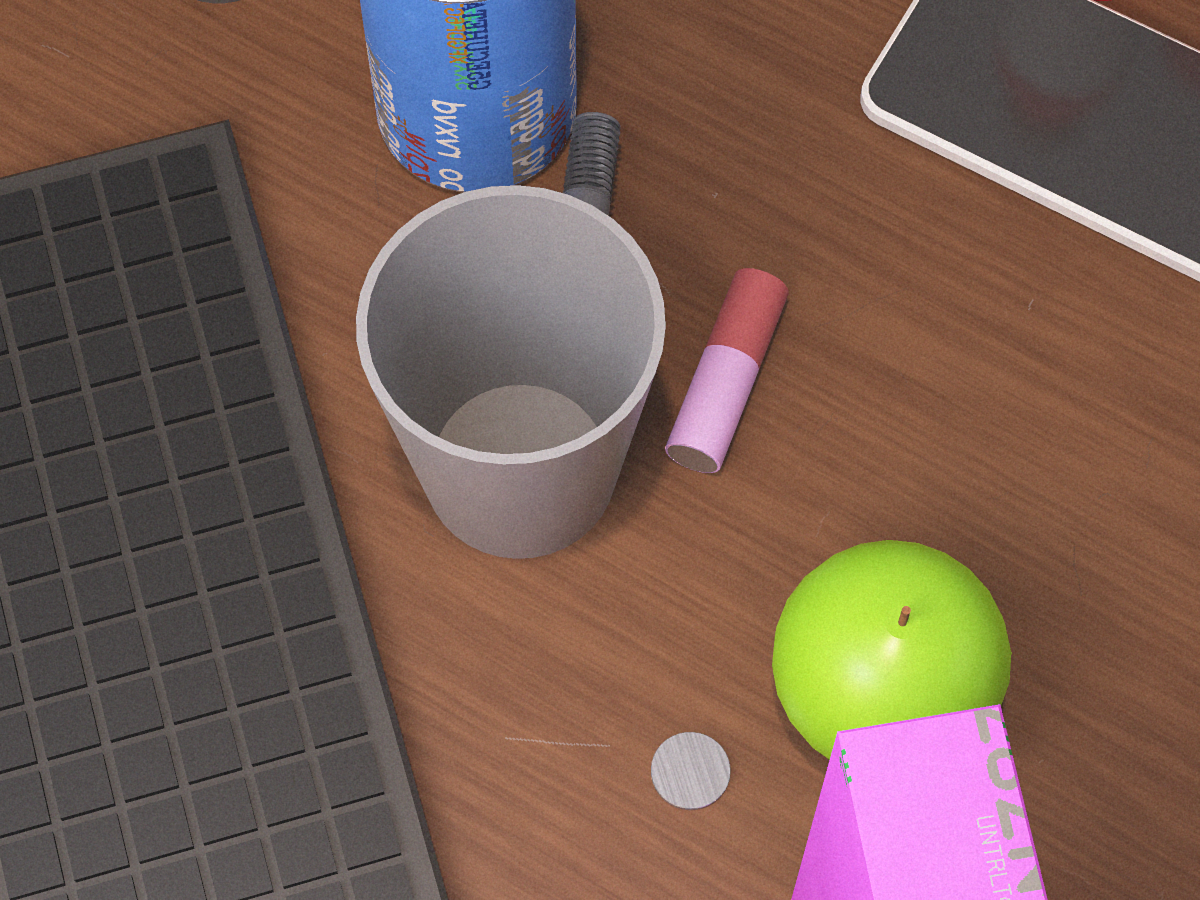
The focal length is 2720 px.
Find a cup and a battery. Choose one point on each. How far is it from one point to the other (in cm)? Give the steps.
Cup: at (512, 360), depth ≈ 84.4 cm
Battery: at (727, 370), depth ≈ 84.3 cm
Gap in the image plane ≈ 6.7 cm
Depth gap = 84.4 - 84.3 = 0.1 cm
Straight-line distance = √(gap in the image plane² + depth gap²) = √(6.7² + 0.1²) = 6.7 cm
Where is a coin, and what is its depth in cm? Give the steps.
Position in the image: (690, 771)
Edge pixels: (651, 771), (730, 771)
Apparent size = 730 - 651 = 79 px
Physical size ≈ 2.4 cm
Distance from the camera = focal length × physical size / apparent size = 2720 × 2.4 / 79 = 82.6 cm
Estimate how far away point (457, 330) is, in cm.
81.9
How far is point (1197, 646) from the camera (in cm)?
82.7
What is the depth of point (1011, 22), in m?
0.905
